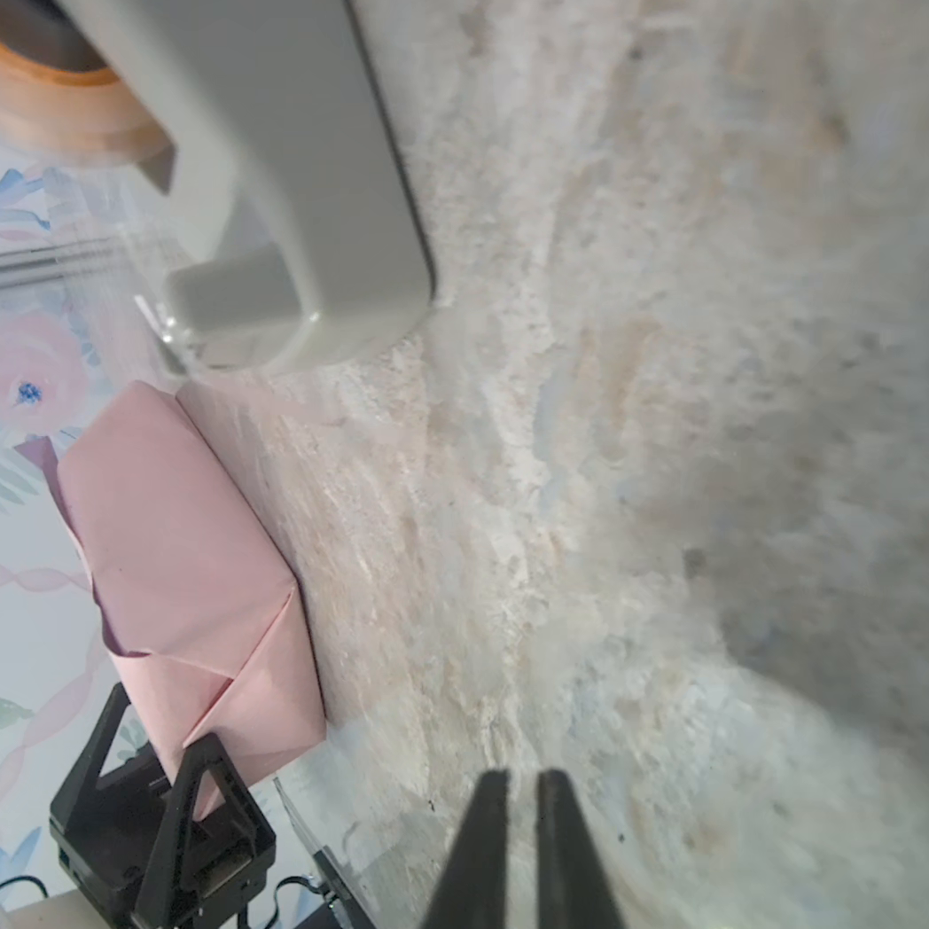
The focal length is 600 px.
Measured left/right from the fingertips, the pale pink paper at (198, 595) sits 15 cm left.
Moving straight along its axis, the tool tip reaches the level of the pale pink paper after 16 cm.
The end effector points straight at the orange-cored tape roll after shifting 8 cm left and 9 cm up.
The orange-cored tape roll lies ahead of the gripper tips, along the gripper axis, by 6 cm.
